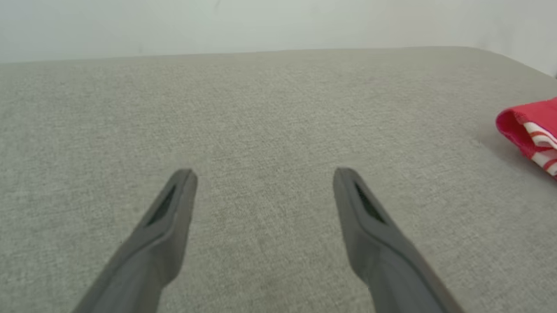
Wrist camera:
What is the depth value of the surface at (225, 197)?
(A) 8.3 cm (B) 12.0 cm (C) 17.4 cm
C
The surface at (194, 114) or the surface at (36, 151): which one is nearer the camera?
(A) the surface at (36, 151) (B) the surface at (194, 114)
A
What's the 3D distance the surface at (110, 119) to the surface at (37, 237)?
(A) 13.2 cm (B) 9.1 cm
B
